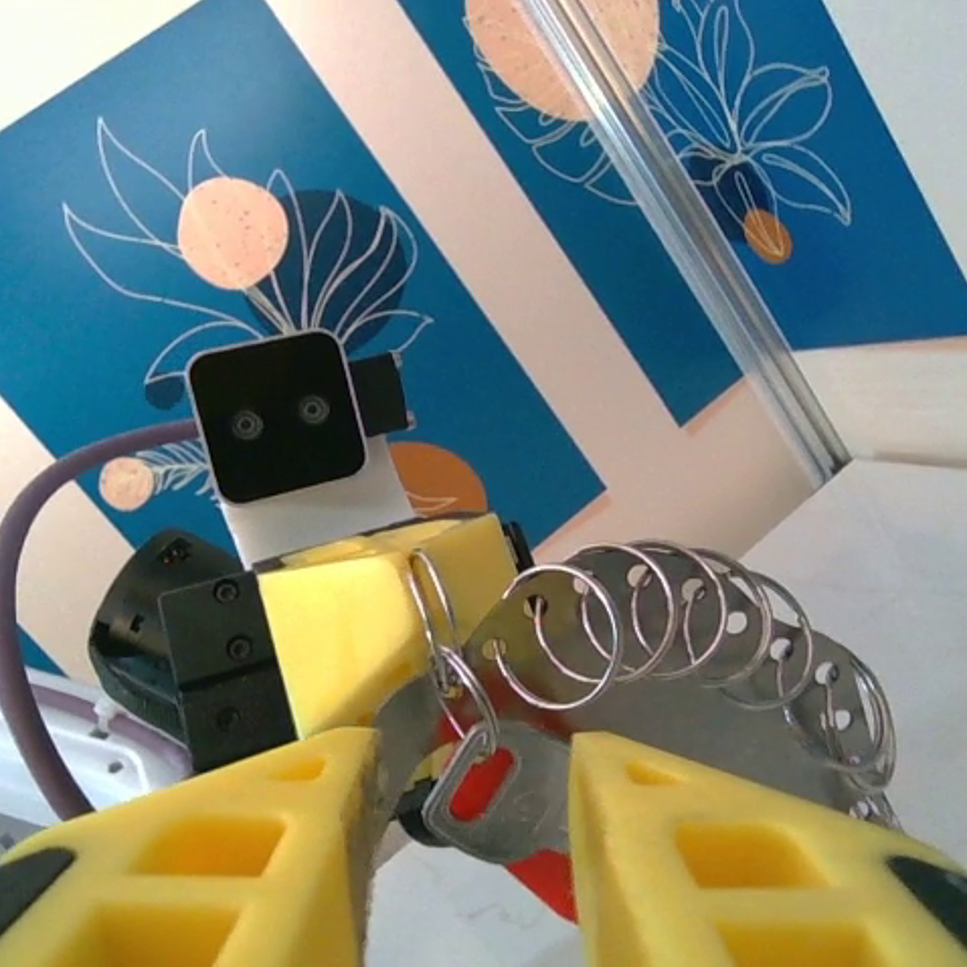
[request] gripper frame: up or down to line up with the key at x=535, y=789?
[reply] Down.
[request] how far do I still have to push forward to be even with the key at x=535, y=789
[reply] 2.5 centimetres.
